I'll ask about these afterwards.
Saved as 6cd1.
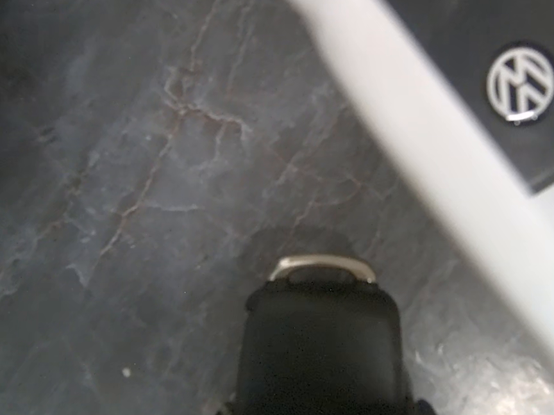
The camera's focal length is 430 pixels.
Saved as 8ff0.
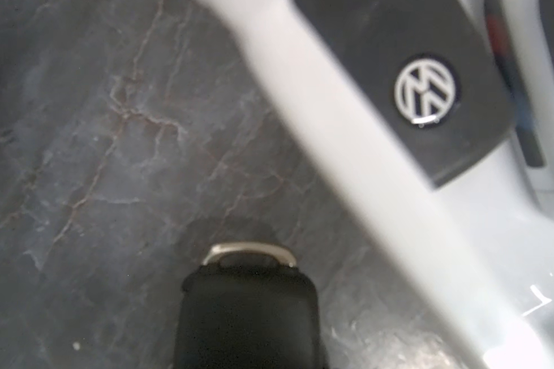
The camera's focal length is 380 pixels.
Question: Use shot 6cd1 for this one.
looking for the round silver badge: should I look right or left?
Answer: Right.

